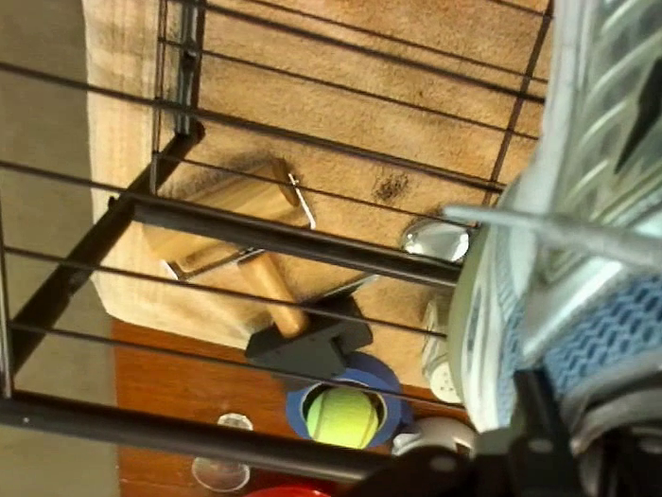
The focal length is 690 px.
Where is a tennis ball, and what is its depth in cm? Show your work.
Pixel: (343, 419)
Opposite edges: (307, 410), (378, 422)
Apparent span = √((378 - 307)² + (422 - 410)²) = 72 px
Actual span ≈ 6.5 cm
Distance from the camera = focal length · actual span / apparent span = 690 · 6.5 / 72 = 62.3 cm
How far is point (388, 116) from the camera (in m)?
0.505
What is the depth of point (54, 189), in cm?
131.8
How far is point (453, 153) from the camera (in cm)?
52.1
